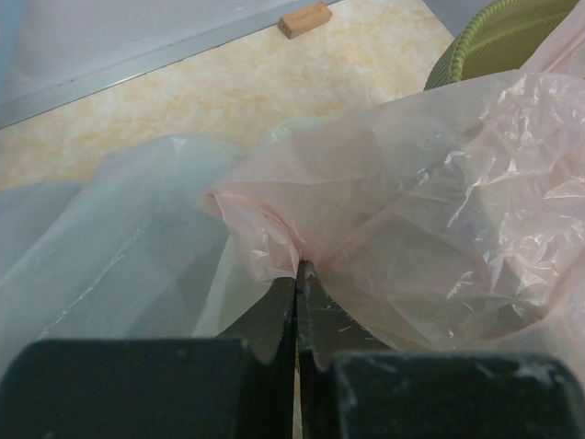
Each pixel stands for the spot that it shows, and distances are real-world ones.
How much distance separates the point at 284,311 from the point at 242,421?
6.1cm

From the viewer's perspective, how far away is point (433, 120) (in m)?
0.121

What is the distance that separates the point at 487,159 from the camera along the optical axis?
11.5cm

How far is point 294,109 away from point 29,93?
0.894ft

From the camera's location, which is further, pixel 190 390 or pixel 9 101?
pixel 9 101

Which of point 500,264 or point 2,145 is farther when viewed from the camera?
point 2,145

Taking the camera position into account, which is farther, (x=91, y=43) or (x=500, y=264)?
(x=91, y=43)

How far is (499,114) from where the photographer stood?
4.65 inches

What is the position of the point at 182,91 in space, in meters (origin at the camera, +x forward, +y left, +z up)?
(0.435, 0.120, 0.140)

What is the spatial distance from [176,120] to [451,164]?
36.1 cm

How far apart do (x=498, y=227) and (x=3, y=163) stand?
404 millimetres

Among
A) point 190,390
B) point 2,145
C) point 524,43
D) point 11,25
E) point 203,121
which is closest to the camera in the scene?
point 190,390

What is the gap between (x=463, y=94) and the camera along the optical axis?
121 millimetres

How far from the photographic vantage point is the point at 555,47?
15.3 centimetres

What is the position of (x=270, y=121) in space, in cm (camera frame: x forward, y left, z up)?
(45.7, 2.5, 11.3)

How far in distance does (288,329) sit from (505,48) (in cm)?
16.9

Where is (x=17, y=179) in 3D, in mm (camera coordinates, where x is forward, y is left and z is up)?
(353, 245, 35)

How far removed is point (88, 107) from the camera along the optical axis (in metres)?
0.397

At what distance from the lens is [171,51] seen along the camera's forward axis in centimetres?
45.0

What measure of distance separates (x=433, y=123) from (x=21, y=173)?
37.1cm

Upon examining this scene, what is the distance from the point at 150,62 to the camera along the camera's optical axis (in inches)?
17.20

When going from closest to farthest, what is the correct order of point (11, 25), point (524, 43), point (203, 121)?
point (524, 43) → point (11, 25) → point (203, 121)

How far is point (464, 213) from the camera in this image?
0.113 meters
